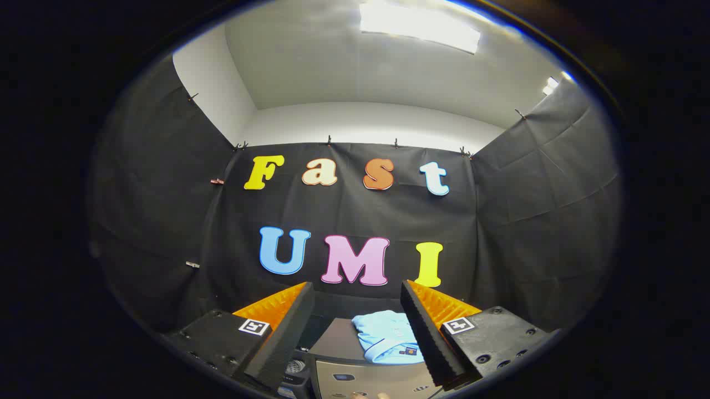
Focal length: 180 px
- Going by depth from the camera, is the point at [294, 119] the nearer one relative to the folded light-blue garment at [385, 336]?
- no
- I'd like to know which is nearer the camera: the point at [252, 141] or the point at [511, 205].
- the point at [511, 205]
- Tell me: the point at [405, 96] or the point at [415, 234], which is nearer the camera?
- the point at [415, 234]
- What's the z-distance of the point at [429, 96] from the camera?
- 6.7 feet
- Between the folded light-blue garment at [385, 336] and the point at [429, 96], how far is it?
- 9.7 feet
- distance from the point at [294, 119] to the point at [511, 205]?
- 8.7 feet
